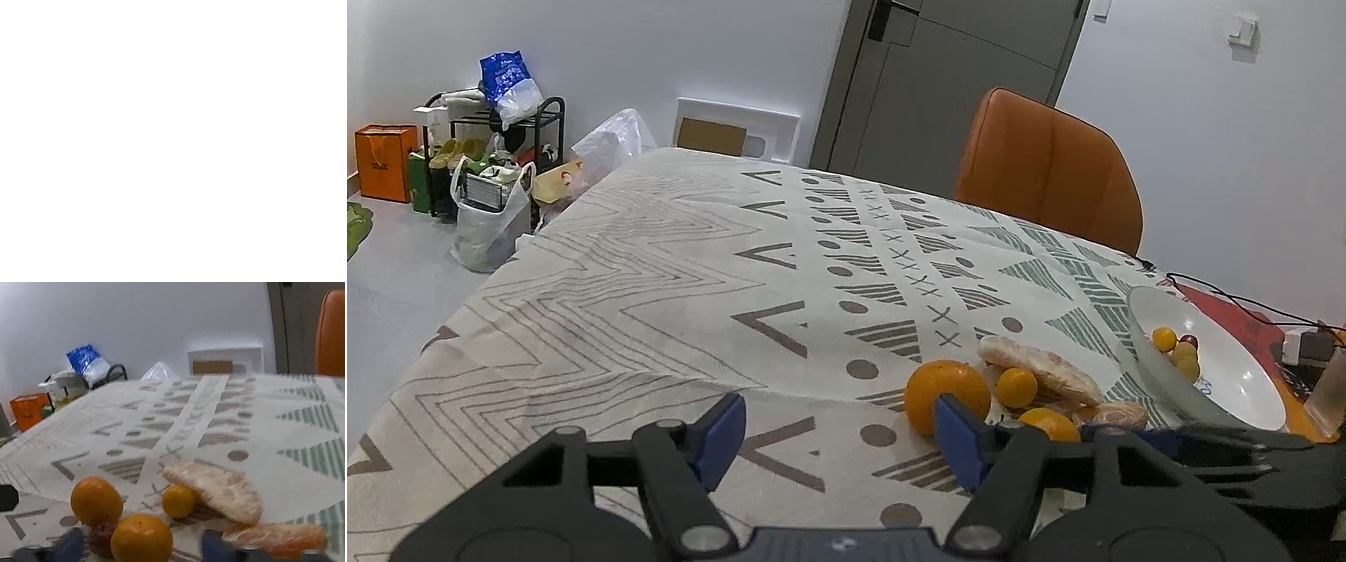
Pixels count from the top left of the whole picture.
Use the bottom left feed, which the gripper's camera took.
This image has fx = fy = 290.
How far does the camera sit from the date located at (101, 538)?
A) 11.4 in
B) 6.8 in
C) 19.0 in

B

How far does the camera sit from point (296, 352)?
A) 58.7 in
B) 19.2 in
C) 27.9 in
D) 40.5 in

A

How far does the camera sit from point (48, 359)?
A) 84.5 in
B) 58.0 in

A

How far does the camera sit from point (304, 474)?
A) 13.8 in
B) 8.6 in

B

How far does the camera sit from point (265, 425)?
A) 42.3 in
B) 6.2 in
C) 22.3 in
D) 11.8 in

D

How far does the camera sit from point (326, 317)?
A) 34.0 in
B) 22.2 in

B

